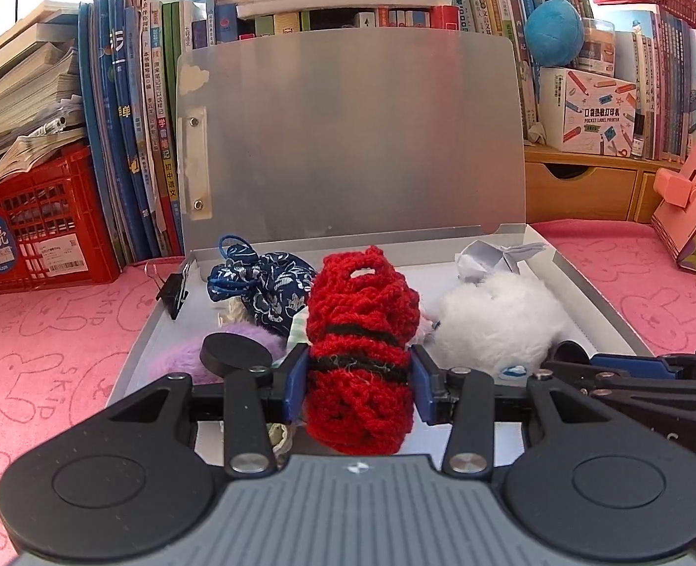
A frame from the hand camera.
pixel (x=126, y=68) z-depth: 24.4 cm.
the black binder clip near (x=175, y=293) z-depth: 24.0 cm.
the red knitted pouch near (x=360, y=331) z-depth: 13.6 cm.
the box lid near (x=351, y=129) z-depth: 29.7 cm.
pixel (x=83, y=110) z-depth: 24.8 cm.
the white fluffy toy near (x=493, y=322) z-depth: 18.3 cm.
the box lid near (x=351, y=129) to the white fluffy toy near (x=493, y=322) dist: 20.4 cm.
